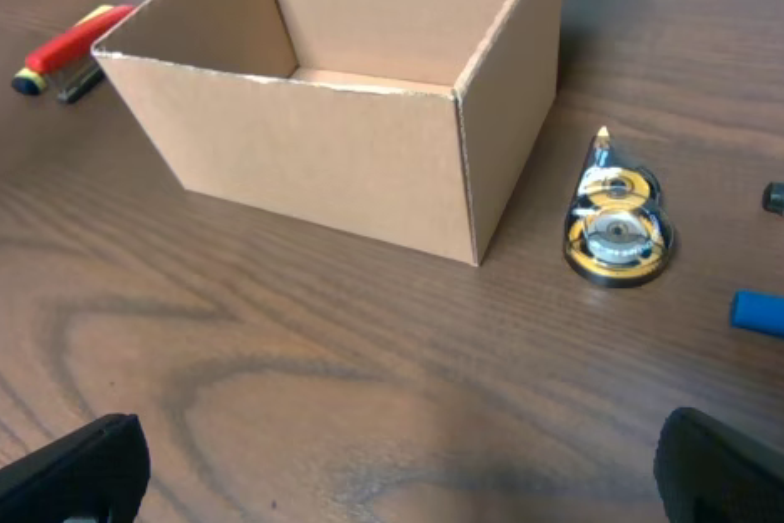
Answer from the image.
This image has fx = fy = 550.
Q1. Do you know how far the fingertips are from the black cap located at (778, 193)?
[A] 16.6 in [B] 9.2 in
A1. [B] 9.2 in

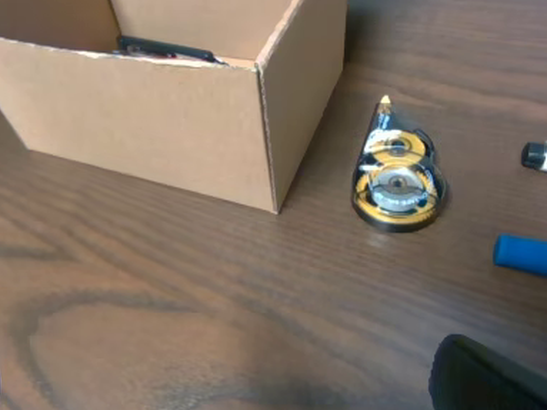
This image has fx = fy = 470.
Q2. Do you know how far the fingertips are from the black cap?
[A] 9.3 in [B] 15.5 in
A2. [A] 9.3 in

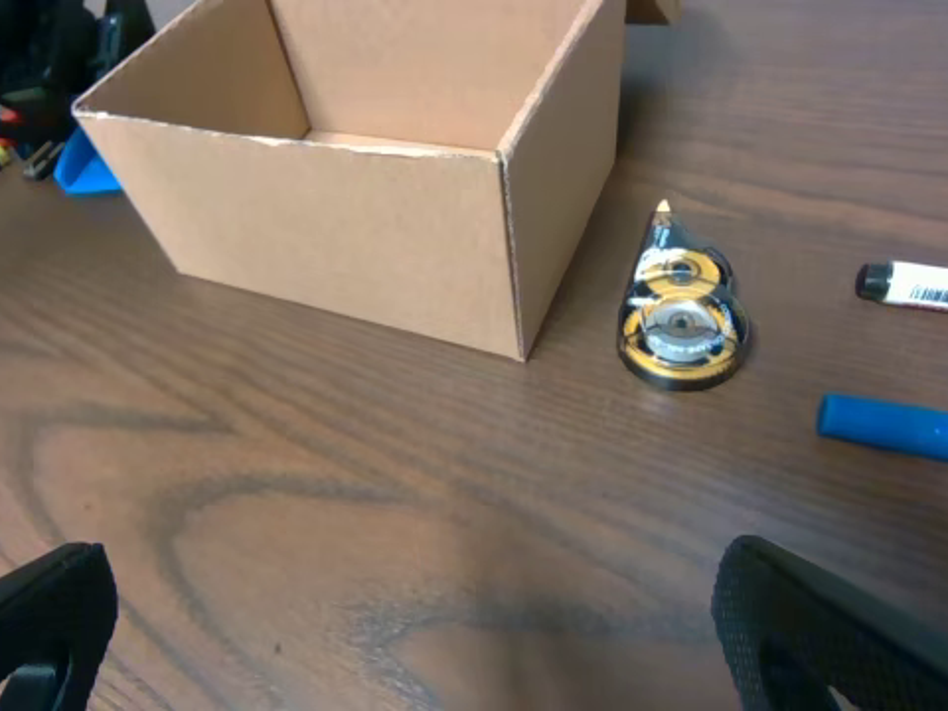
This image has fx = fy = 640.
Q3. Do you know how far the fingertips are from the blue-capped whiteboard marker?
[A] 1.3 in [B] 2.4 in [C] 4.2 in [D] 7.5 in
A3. [D] 7.5 in

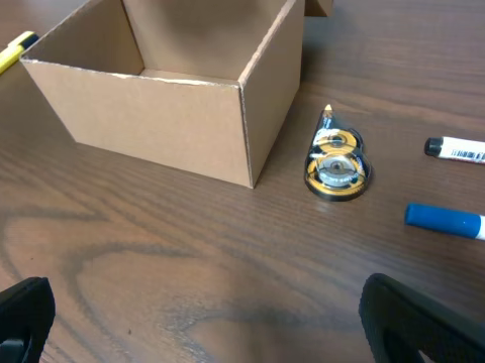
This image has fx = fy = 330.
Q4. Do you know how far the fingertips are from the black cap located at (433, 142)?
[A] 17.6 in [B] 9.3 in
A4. [B] 9.3 in

